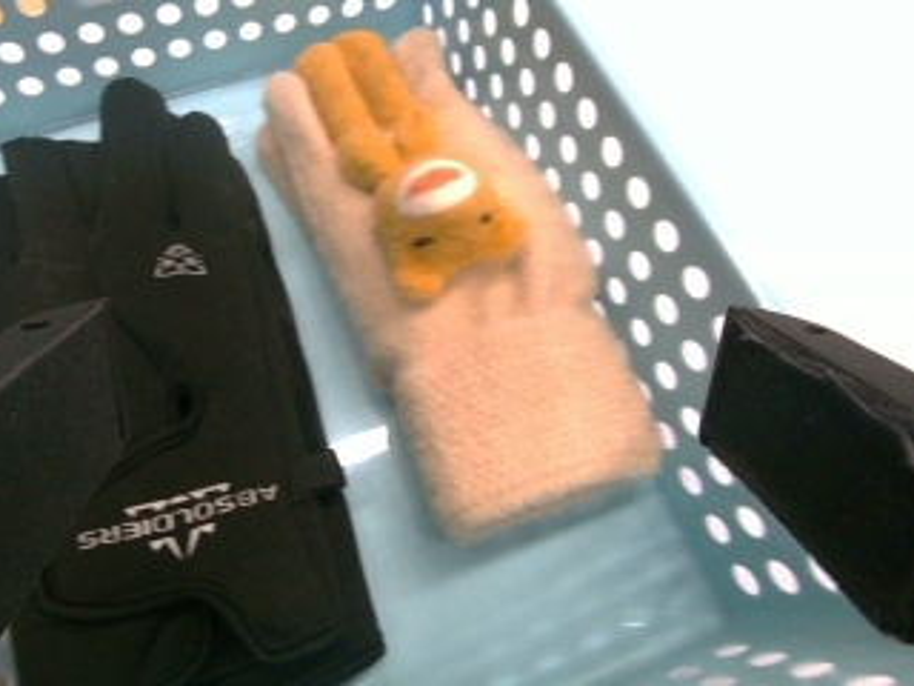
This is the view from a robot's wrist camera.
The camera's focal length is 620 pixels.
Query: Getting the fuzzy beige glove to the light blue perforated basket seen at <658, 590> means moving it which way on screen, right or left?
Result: Right
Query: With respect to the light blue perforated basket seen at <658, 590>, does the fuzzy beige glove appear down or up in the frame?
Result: Up
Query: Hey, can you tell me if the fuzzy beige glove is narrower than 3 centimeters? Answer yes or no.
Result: No
